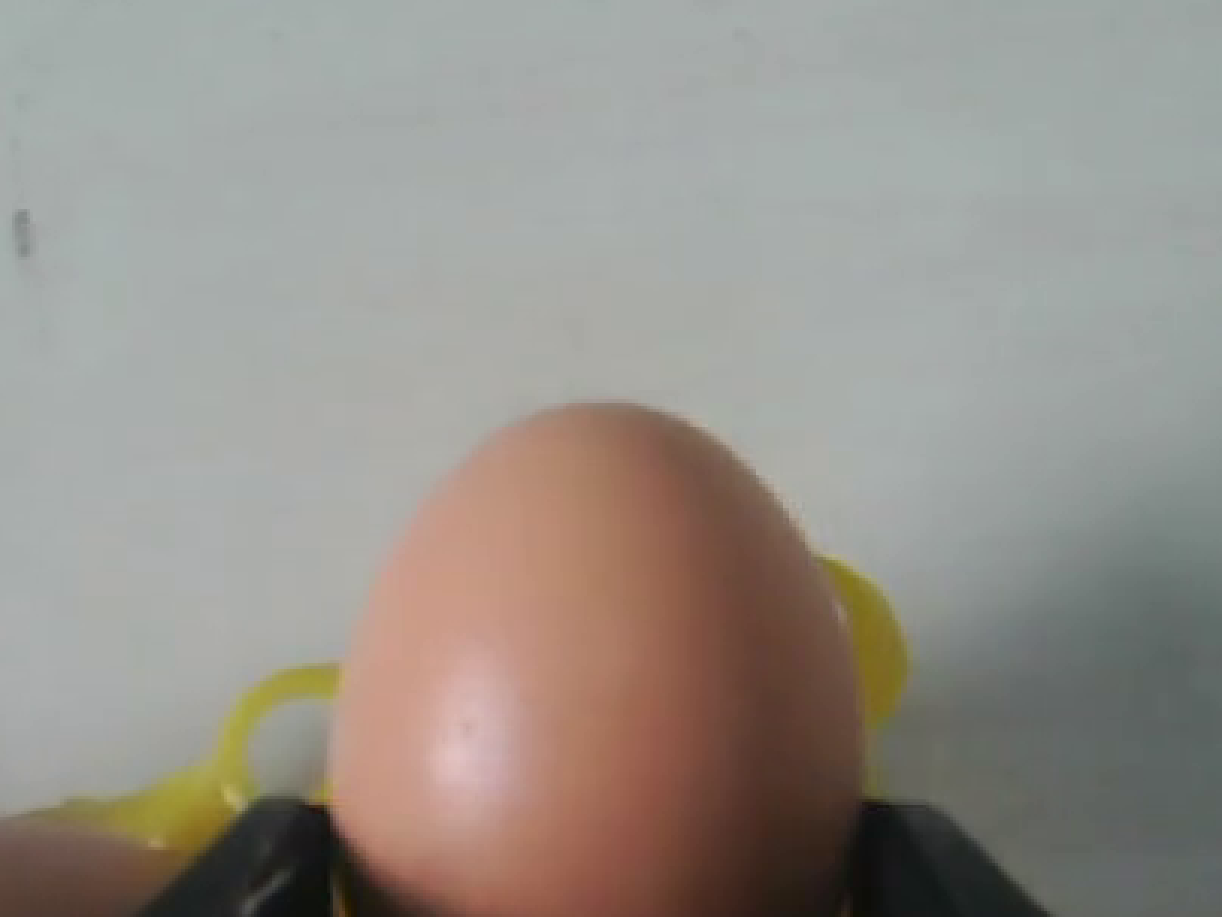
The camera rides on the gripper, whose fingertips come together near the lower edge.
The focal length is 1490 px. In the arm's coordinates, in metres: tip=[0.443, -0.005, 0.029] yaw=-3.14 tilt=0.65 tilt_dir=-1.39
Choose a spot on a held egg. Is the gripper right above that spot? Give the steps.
Held egg: at (597, 667)
Going straight down, the gripper lands at: (600, 903)
Offset right in the picture ≈ 0.002 m
Offset up in the picture ≈ 0.015 m
Picture right, in the arm's axes = (cos(yaw), sin(yaw)) = (cos(-3.14), sin(-3.14)) = (-1.000, -0.002)
Picture up, in the arm's axes = (-sin(yaw), cos(yaw)) = (0.002, -1.000)
Move = offset right × picture right + offset up × picture up = 0.002 × (-1.000, -0.002) + 0.015 × (0.002, -1.000) = (-0.002, -0.015) m
Target = tip + move = (0.443, -0.005) + (-0.002, -0.015) = (0.441, -0.020) m
Length of the move = √((-0.002)² + (-0.015)²) = 0.015 m
Lined up (within 0.02 m)? 0.015 < 0.02, so yes
